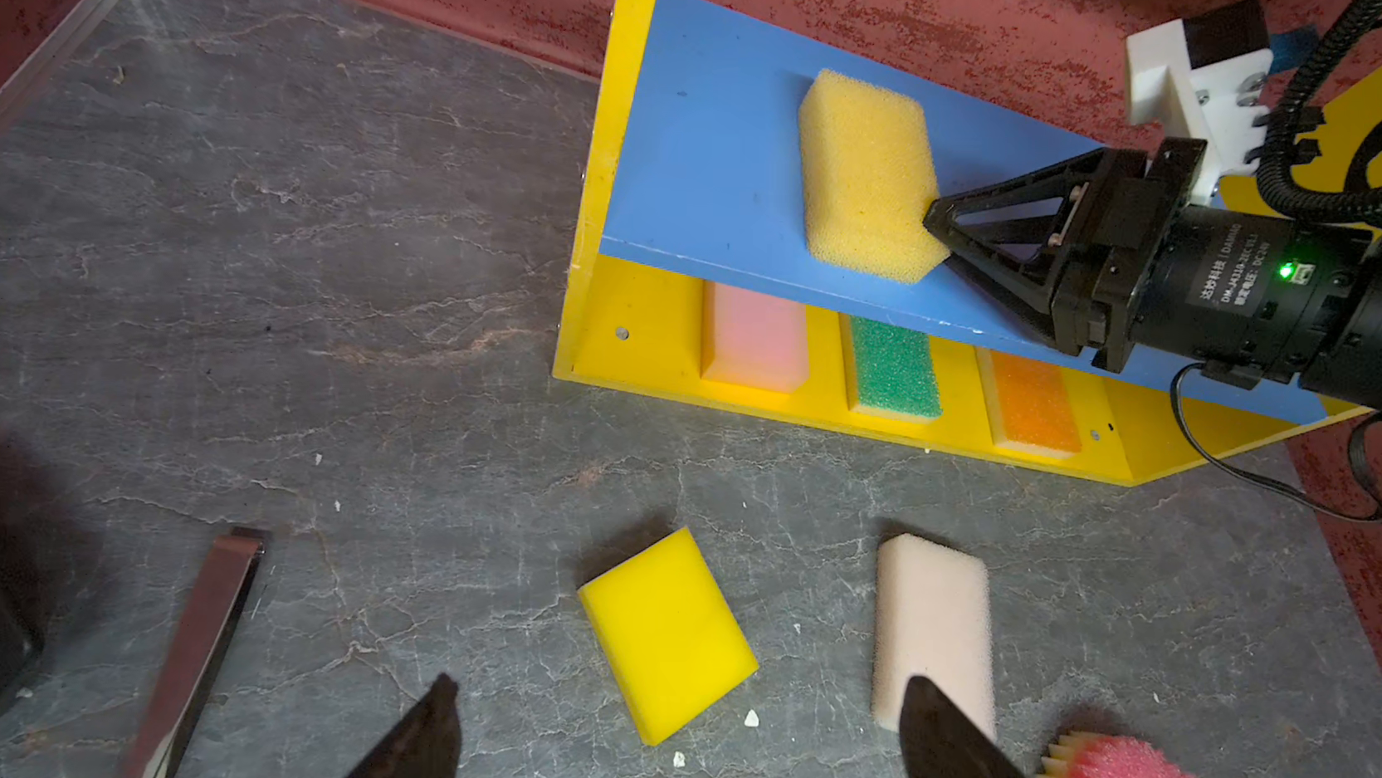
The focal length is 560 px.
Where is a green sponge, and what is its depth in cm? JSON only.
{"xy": [894, 390], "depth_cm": 42.5}
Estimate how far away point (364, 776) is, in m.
0.073
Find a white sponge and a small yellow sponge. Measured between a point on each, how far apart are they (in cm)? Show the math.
White sponge: pixel (932, 594), depth ≈ 37.0 cm
Small yellow sponge: pixel (871, 193), depth ≈ 29.0 cm
Offset across the image ≈ 23.1 cm
Depth offset = 37.0 - 29.0 = 8.0 cm
Total distance = √(offset across the image² + depth offset²) = √(23.1² + 8.0²) = 24.4 cm
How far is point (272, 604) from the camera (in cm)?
29.0
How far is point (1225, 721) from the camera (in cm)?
42.7
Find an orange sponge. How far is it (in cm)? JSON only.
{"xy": [1027, 404], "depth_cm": 46.1}
